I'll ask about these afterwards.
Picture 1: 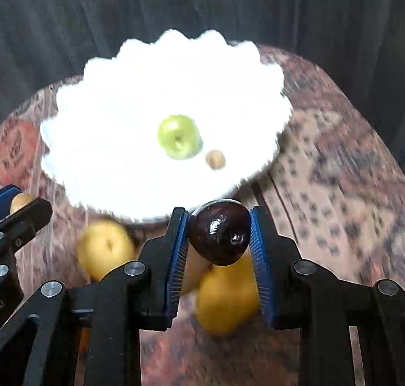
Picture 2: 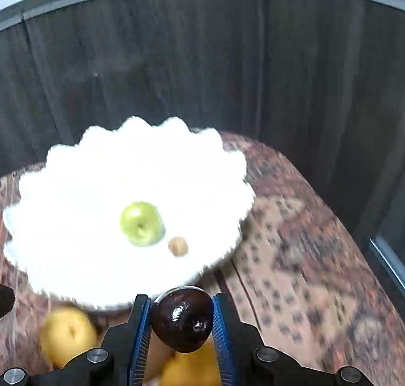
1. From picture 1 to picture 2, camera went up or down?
up
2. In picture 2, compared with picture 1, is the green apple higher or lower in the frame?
lower
